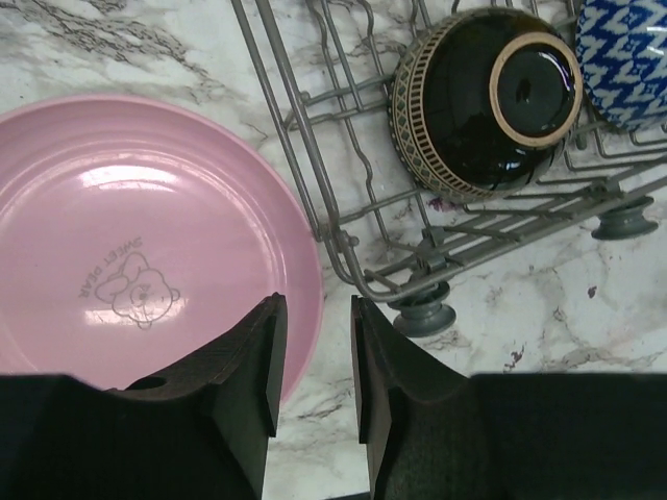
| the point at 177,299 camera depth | 0.231 meters |
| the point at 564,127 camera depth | 0.205 meters |
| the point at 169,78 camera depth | 0.226 meters |
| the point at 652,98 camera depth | 0.253 meters |
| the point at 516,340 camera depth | 0.307 meters |
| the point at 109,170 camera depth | 0.213 meters |
